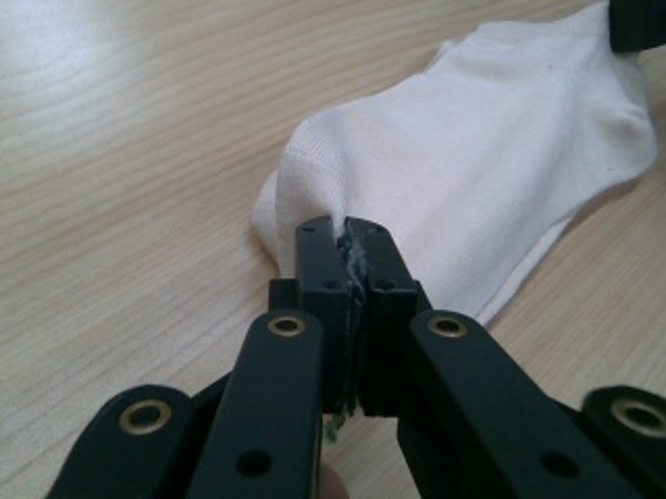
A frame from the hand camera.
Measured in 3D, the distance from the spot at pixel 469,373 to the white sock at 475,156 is 0.102 m.
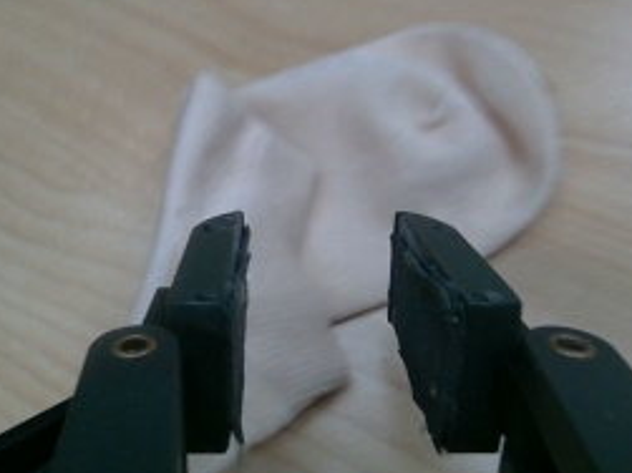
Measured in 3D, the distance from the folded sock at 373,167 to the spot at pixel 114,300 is 0.080 m.
